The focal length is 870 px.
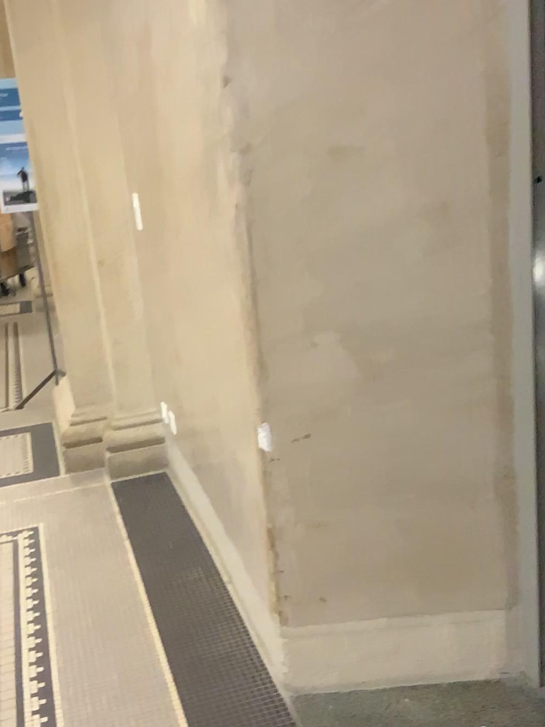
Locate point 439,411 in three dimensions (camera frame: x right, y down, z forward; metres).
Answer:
(0.40, 0.12, 2.11)

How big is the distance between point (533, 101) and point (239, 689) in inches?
64.5

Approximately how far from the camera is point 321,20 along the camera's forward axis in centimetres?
187

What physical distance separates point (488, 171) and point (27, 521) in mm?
2390

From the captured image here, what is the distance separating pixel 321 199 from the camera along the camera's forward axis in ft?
6.47

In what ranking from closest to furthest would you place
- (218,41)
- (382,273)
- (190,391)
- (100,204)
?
(218,41) → (382,273) → (190,391) → (100,204)

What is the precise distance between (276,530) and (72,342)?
2.06 meters

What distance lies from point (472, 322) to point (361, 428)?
37 cm

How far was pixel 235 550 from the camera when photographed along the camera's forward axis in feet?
8.49

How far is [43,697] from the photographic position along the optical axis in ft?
7.78

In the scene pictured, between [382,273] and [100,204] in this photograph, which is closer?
[382,273]

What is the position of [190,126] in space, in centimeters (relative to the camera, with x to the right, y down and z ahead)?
(-21, -61, 222)

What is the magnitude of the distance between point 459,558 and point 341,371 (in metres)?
0.59

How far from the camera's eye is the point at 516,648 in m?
2.30

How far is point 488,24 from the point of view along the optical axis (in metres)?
1.88

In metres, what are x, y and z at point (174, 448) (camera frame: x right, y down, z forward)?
(-0.40, 0.35, 3.52)

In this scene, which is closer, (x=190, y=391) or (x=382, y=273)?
(x=382, y=273)

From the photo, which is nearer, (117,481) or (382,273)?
(382,273)

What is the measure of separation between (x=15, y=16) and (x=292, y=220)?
223 cm

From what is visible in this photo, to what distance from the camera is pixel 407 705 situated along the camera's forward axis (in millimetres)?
2219

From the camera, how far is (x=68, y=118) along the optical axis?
361 centimetres

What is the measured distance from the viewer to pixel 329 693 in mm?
2294

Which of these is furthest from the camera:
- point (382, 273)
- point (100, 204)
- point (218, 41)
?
point (100, 204)
